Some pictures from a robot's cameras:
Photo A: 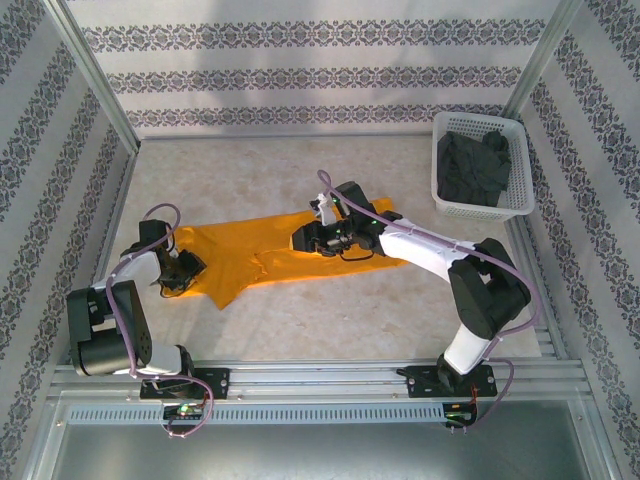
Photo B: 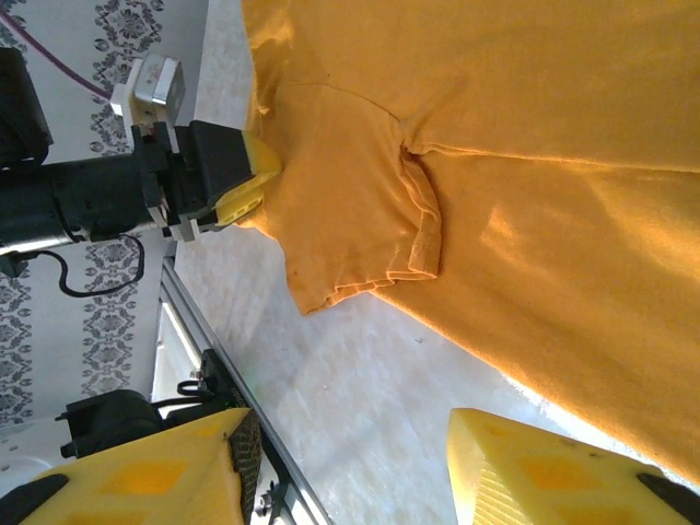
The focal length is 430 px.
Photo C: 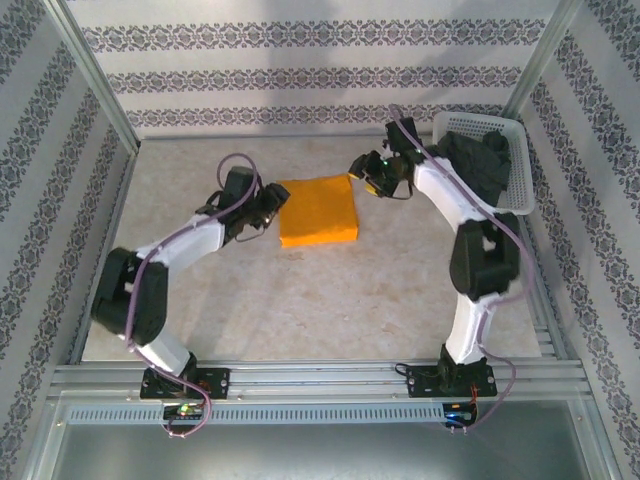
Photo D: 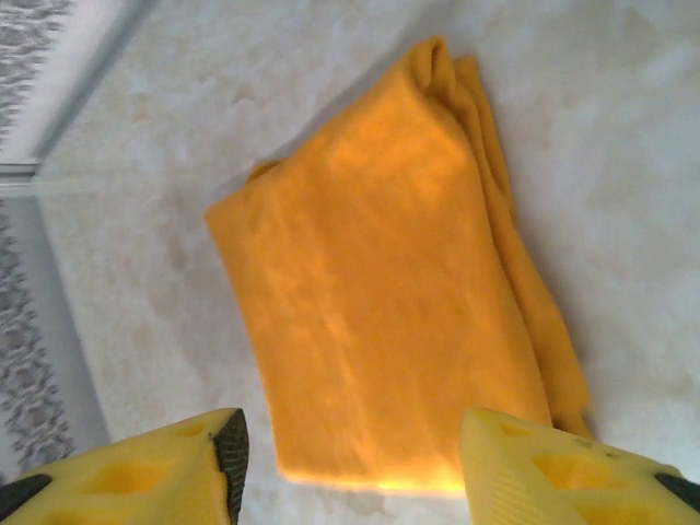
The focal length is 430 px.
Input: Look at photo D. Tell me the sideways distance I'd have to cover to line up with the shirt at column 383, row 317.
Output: 1.7 cm to the right
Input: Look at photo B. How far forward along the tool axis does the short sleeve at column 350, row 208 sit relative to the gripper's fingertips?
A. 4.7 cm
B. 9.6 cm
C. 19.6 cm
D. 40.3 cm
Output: C. 19.6 cm
